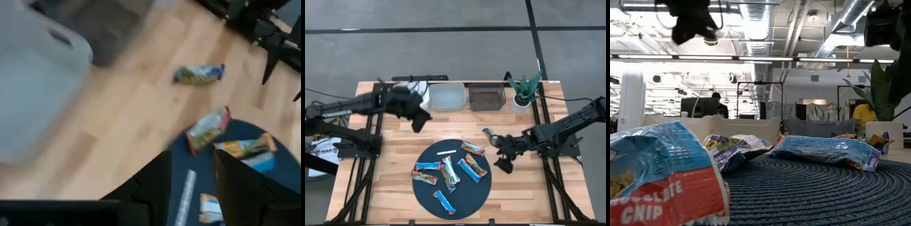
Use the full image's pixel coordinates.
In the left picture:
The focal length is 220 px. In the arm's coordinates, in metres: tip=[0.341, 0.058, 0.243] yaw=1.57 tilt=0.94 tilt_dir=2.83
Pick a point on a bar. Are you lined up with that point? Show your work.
Bar: pixel (208, 129)
Going straight down, the gripper lands at: (116, 217)
Offset right in the image ≈ 0.142 m
Offset up in the image ≈ 0.152 m
Image right, in the arm's axes = (cos(yaw), sin(yaw)) = (cos(1.57), sin(1.57)) = (0.001, 1.000)
Image up, in the arm's axes = (-sin(yaw), cos(yaw)) = (-1.000, 0.001)
Move = offset right × image right + offset up × image up = 0.142 × (0.001, 1.000) + 0.152 × (-1.000, 0.001) = (-0.152, 0.142) m
Goal = tip + move = (0.341, 0.058) + (-0.152, 0.142) = (0.189, 0.200) m
Length of the move = √((-0.152)² + 0.142²) = 0.208 m
Lined up (within 0.02 m)? 0.208 ≥ 0.02, so no
